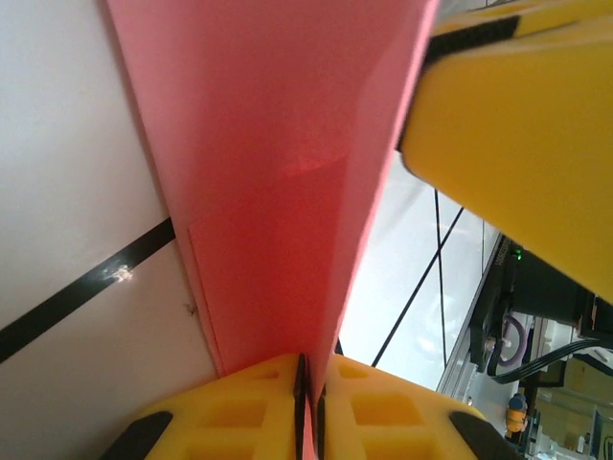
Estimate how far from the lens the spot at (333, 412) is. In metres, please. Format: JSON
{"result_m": 0.064}

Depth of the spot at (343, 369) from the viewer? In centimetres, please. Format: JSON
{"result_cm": 8.0}

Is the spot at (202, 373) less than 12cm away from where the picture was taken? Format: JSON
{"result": true}

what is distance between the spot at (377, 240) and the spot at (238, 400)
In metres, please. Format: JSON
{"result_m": 0.085}

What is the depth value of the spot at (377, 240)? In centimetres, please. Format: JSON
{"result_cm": 13.9}

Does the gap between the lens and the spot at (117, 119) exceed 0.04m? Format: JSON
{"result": true}

